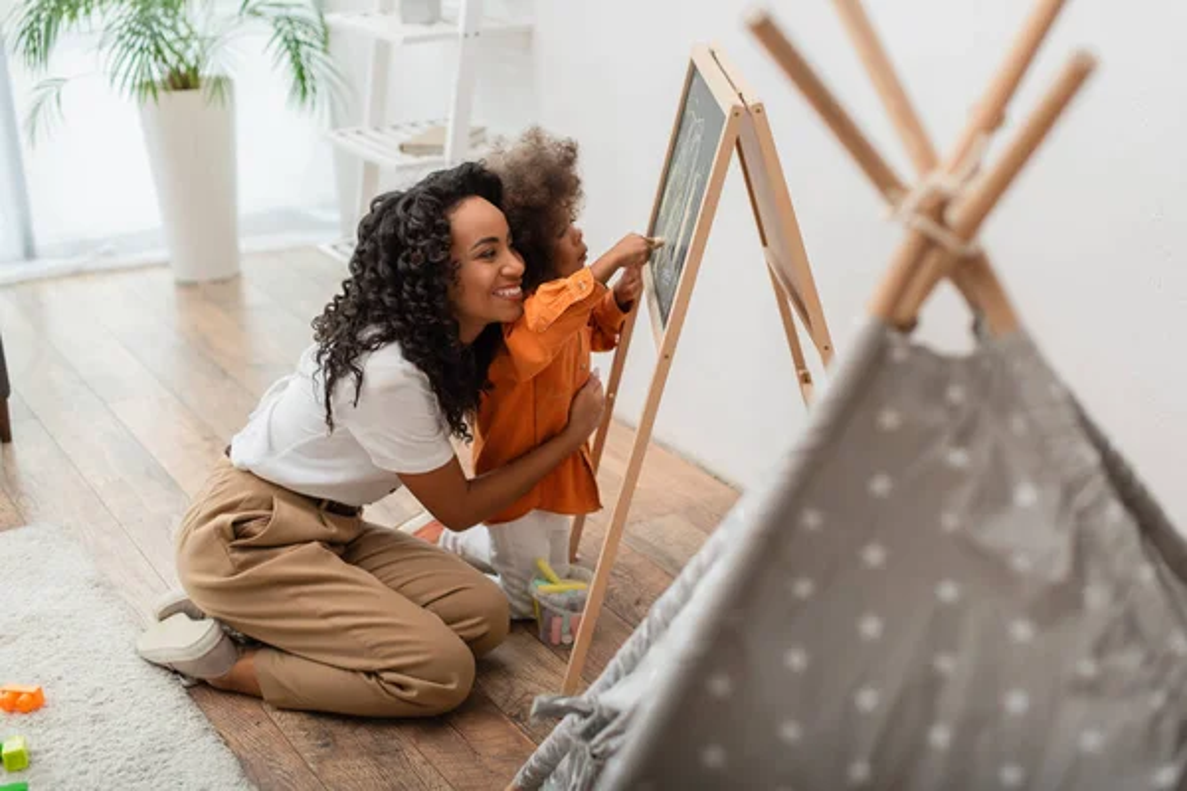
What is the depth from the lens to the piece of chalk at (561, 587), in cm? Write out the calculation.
Edges: (536, 589), (587, 584)
Actual size across the view ~ 8.4 cm
Apparent size = sqrt((587 - 536)**2 + (589 - 584)**2) = 51 px
Focal length ~ 1400 px
Distance from the camera = focal length * actual size / apparent size = 1400 * 8.4 / 51 = 230.6 cm
